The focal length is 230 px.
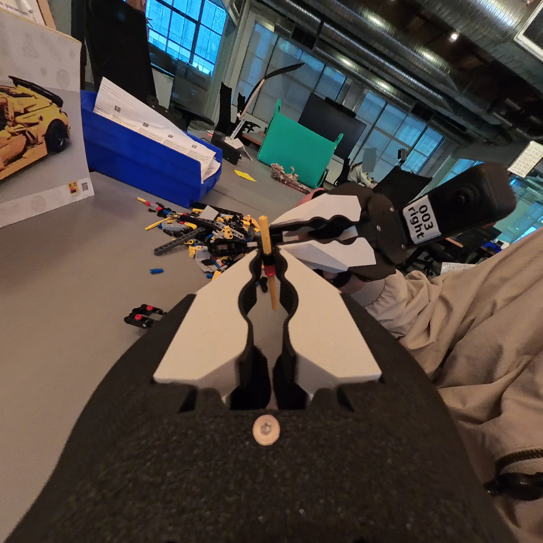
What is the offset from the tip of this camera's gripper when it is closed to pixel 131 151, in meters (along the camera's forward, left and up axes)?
(0.257, 0.252, 0.202)

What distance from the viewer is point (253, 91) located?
1202 mm

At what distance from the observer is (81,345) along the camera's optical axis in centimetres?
19.4

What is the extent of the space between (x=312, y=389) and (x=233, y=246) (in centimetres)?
32.1

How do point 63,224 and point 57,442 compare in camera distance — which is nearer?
point 57,442

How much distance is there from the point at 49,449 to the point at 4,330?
0.103 meters

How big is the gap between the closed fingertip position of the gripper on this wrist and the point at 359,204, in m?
0.105

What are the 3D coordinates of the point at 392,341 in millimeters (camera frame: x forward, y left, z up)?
(75, -40, -23)

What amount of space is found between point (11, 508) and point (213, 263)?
278 mm

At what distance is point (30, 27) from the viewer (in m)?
0.223

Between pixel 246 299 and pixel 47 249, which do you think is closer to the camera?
pixel 246 299

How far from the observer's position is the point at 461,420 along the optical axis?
300 millimetres

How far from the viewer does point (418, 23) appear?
11.552 ft

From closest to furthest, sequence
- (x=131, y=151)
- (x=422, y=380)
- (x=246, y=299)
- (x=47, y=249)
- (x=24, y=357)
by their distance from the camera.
(x=422, y=380), (x=246, y=299), (x=24, y=357), (x=47, y=249), (x=131, y=151)

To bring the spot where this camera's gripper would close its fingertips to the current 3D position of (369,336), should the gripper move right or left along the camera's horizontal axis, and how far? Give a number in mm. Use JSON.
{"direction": "right", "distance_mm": 33}

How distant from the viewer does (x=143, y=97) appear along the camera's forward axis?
4.026 ft

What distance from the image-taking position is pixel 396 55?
3968 mm

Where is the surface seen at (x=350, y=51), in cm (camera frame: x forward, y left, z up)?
(445.8, -154.7, 430.9)

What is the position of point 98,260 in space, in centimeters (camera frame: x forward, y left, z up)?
(27.2, 20.7, 1.4)

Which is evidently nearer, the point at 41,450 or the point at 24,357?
the point at 41,450

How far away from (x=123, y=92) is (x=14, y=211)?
38.5 centimetres

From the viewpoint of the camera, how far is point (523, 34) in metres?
2.357

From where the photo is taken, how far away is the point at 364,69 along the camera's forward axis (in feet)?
16.024

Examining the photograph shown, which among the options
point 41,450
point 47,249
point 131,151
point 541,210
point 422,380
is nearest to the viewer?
point 422,380

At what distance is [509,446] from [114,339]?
404mm

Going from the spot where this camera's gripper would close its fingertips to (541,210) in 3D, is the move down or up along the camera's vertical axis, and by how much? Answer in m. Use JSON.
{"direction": "up", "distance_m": 1.214}

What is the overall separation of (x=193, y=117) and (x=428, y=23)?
14.681 ft
